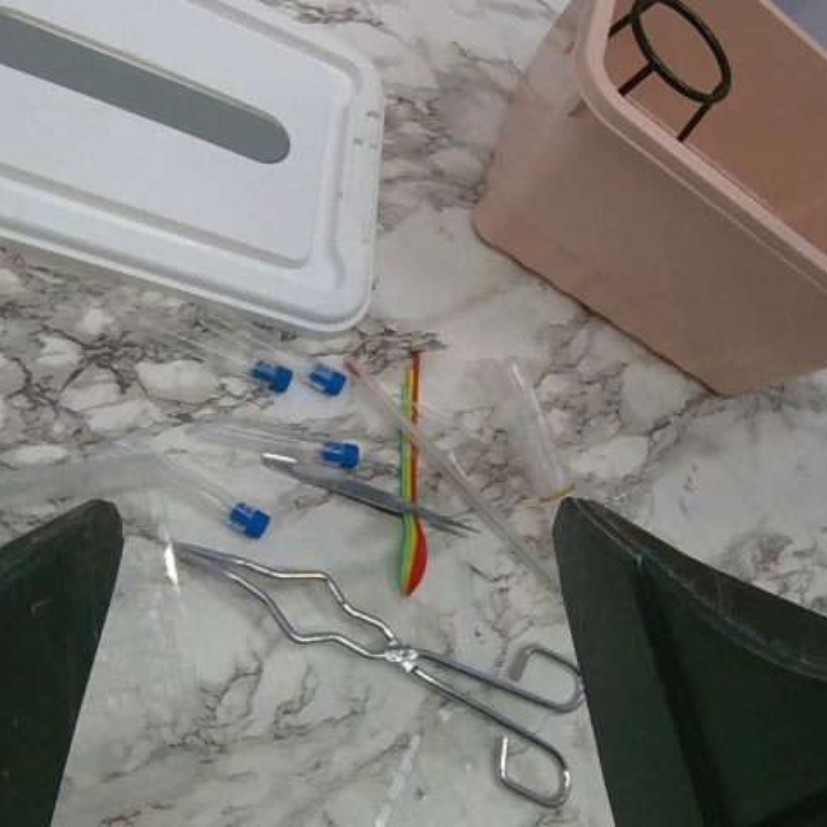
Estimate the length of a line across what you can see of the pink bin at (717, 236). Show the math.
Physical size ≈ 23.2 cm
Edges: (628, 334), (817, 45)
Size in pixels = sqrt((817 - 628)^2 + (334 - 45)^2) = 345 px
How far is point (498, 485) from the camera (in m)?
0.439
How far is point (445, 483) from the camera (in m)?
0.422
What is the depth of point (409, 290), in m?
0.457
